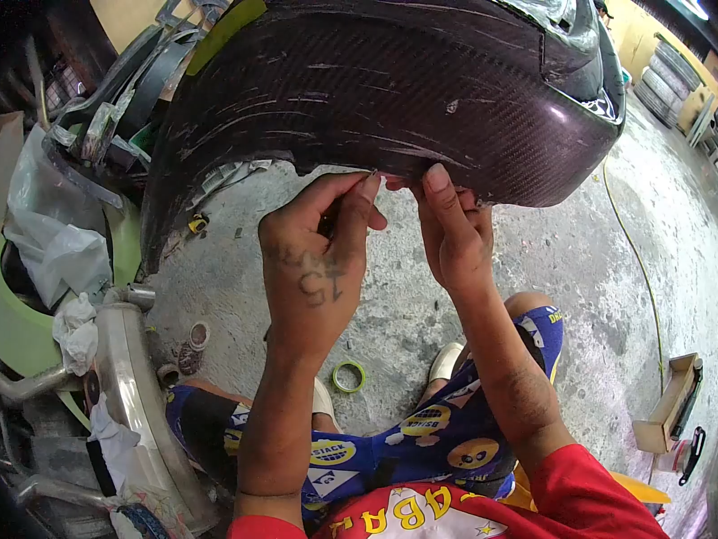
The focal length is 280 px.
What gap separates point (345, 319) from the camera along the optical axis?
0.18m

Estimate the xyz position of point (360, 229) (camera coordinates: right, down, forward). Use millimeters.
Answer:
(1, -26, 180)

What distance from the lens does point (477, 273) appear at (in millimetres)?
213

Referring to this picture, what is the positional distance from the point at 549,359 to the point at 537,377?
0.258 ft

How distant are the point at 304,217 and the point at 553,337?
354mm

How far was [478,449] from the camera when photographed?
318 mm

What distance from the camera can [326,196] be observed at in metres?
0.17

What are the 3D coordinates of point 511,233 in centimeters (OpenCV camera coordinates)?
(55.4, -13.6, 89.1)

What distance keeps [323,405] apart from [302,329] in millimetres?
635

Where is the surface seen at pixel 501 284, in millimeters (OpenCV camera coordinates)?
(474, 48, 829)

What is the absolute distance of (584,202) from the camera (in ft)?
3.03

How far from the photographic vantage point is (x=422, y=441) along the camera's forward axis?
34.6 cm

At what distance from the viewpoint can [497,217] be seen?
3.007ft

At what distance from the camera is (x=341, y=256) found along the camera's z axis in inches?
6.67

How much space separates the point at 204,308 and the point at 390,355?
2.297 ft

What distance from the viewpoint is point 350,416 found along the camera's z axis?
729 mm
